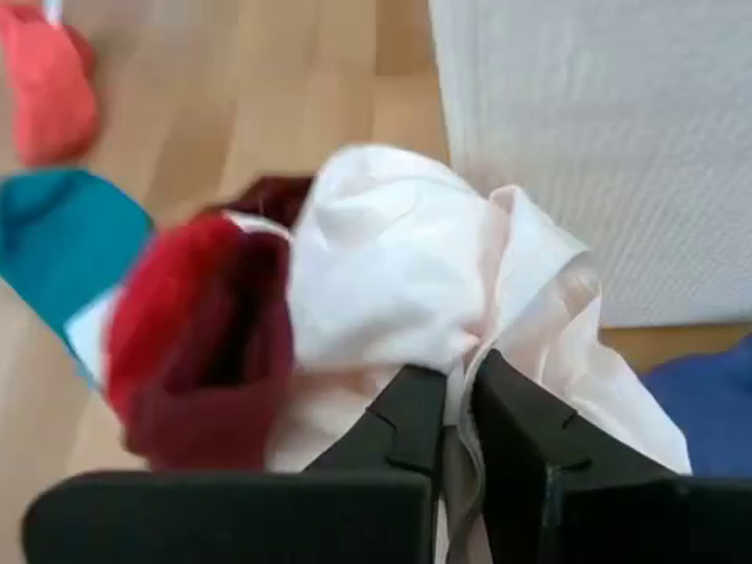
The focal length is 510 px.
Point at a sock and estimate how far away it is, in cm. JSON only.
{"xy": [69, 226], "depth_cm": 29.7}
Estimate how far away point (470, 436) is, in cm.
9.0
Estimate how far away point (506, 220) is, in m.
0.118
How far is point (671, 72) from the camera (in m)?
0.105
